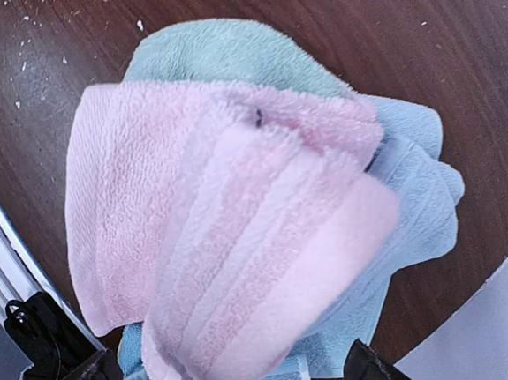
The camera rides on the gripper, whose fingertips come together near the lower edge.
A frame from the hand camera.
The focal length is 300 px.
[request] Distance of the towel located at (185,50) from the lens? Answer in a sentence.
[reply] The camera is 0.129 m from the towel located at (185,50).
[request] What left/right and up/down correction puts the towel located at (185,50) dead ahead of the jaws? Tell me briefly.
[reply] 0.023 m left and 0.105 m up, roughly.
